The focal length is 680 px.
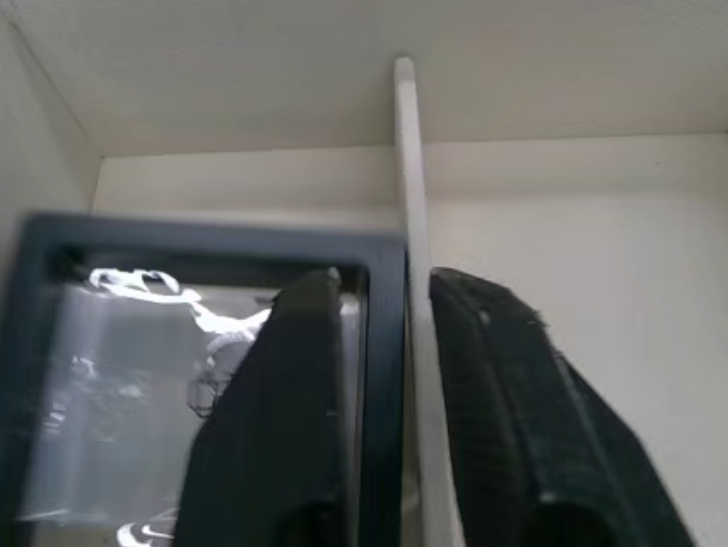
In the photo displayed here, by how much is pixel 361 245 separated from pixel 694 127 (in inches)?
3.86

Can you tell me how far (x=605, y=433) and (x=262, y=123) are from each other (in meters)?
0.111

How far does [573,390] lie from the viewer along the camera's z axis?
69 mm

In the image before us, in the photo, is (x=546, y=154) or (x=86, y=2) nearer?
(x=86, y=2)

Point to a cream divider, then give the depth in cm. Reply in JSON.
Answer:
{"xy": [412, 258], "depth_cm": 10.8}

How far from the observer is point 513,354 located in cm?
7.3

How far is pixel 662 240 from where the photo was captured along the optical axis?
5.95 inches

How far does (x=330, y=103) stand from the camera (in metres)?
0.147

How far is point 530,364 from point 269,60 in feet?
0.295

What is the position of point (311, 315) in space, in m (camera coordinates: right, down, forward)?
(-0.006, 0.005, 0.081)

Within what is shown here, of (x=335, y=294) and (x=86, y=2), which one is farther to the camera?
(x=86, y=2)

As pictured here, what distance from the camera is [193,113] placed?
0.149 meters

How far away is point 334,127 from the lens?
155mm

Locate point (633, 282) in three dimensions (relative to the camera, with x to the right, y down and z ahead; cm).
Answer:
(5.8, 0.2, 14.9)

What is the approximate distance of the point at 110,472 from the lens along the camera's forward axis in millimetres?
106

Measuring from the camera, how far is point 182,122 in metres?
0.152

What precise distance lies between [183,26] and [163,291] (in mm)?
51

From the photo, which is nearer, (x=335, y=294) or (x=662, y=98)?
(x=335, y=294)
